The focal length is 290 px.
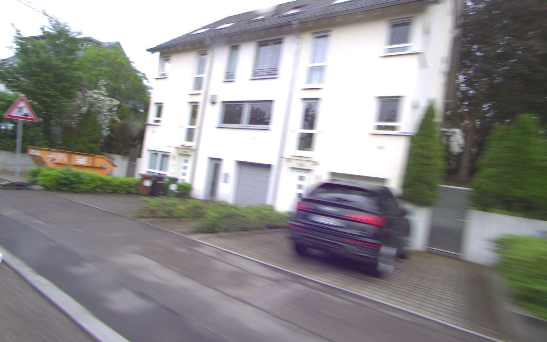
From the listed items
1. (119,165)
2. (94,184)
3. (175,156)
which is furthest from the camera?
(119,165)

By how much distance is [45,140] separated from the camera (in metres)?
18.2

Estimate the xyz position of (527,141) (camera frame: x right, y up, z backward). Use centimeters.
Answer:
(703, 77, -805)

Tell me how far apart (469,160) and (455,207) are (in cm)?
1906

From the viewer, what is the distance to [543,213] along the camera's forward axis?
25.6 ft

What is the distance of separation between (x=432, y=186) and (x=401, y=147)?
1625 millimetres

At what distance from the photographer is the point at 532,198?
784 centimetres

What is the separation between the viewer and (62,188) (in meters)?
10.7

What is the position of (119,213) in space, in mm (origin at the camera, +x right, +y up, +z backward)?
(-4040, -1082, -7708)

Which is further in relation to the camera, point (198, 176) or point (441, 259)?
point (198, 176)

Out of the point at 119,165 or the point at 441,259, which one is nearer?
the point at 441,259

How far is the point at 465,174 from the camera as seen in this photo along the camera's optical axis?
963 inches

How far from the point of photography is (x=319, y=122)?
1192 centimetres

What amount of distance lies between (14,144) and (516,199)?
21.8 meters

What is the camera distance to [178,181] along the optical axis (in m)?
14.0

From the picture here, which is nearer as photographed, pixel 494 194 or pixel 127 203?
pixel 494 194

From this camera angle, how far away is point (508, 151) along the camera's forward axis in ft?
27.3

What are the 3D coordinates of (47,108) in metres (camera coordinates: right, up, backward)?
(-13.14, 3.51, -17.32)

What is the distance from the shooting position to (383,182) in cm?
1061

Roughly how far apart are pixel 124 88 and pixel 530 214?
33.2 metres

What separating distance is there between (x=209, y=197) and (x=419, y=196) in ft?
32.1

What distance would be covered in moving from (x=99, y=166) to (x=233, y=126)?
301 inches

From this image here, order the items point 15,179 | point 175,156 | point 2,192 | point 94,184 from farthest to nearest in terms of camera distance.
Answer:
point 175,156, point 15,179, point 94,184, point 2,192
